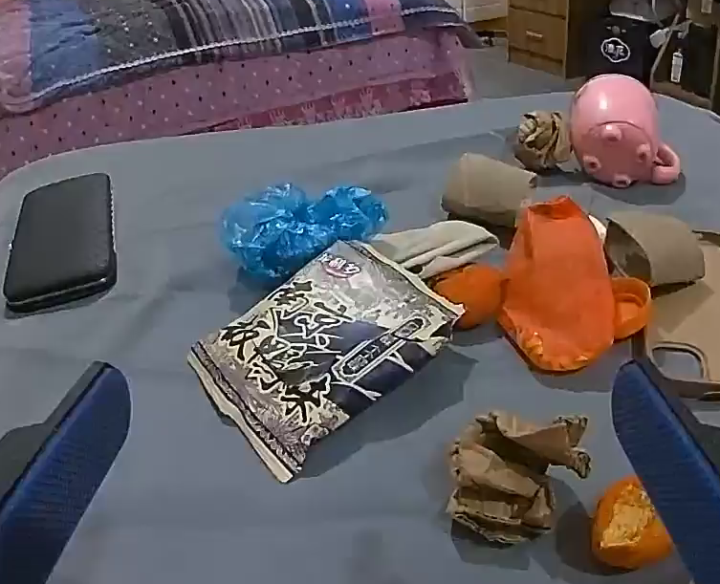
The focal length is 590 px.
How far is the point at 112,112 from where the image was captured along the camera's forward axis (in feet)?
3.456

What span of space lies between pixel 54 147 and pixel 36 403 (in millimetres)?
929

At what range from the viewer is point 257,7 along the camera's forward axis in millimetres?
1158

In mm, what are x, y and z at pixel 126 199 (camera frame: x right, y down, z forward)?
(-188, -70, 446)

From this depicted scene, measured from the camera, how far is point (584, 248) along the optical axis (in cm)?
31.4

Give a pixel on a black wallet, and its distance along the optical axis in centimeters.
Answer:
[60,240], 38.0 centimeters

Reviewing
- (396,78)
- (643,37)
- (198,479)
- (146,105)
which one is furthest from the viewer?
(643,37)

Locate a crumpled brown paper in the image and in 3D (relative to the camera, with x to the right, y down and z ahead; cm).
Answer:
[510, 472], at (5.7, 7.1, 21.5)

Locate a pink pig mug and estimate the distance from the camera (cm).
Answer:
(615,140), 40.1 cm

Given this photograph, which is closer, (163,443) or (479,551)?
(479,551)

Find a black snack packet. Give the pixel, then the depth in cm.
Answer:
(324, 354), 27.0 cm

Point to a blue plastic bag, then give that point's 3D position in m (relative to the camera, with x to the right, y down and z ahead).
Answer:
(295, 219), at (-0.038, -0.042, 0.345)

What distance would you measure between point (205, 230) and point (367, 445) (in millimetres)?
216

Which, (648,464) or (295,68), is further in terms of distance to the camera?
(295,68)

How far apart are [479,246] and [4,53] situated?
3.878ft

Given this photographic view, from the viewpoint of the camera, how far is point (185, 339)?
1.045 ft

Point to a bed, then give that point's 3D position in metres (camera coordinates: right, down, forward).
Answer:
(33, 92), at (-0.629, -0.360, 0.961)

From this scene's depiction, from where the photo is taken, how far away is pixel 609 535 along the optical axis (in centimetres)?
19.2

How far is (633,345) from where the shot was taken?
0.946 ft

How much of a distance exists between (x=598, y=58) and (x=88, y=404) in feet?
8.309

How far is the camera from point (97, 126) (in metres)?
1.050

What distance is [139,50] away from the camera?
3.458 ft

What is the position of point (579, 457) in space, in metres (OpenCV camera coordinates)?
(0.081, 0.064, 0.206)
